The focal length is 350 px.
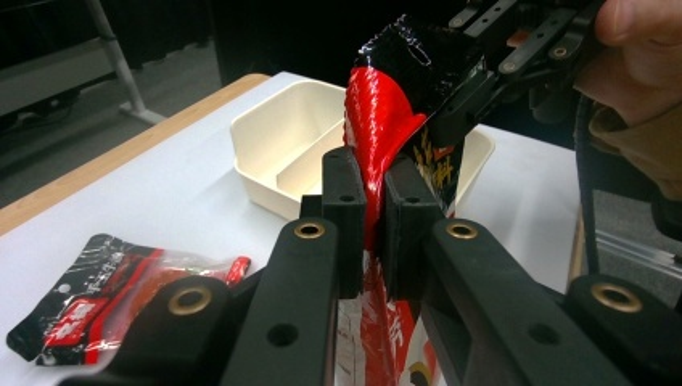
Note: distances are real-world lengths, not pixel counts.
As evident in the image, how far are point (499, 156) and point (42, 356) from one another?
509 mm

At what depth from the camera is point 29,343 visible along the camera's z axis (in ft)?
0.840

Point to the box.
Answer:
(287, 151)

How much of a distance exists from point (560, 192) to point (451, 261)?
42.0cm

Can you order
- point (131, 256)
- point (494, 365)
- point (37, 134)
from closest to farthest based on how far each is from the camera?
point (494, 365) → point (131, 256) → point (37, 134)

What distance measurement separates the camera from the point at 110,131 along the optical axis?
1735mm

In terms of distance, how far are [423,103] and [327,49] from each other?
123.5 centimetres

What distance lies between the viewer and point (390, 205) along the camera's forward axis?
0.088 m

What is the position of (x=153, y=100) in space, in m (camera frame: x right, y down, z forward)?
(-1.036, -0.515, 1.921)

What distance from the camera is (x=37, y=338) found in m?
0.261

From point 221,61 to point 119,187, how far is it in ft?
3.956

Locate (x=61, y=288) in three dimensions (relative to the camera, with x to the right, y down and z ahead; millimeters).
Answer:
(-238, 81, 296)

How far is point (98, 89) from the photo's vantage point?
6.743 ft

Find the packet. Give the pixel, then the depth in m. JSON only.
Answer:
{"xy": [378, 145], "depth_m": 0.105}

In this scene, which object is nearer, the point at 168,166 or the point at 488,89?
the point at 488,89

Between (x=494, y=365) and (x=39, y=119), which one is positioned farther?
(x=39, y=119)

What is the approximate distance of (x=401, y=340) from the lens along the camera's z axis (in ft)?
0.364

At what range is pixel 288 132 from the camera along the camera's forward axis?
0.428m

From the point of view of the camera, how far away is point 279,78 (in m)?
0.643
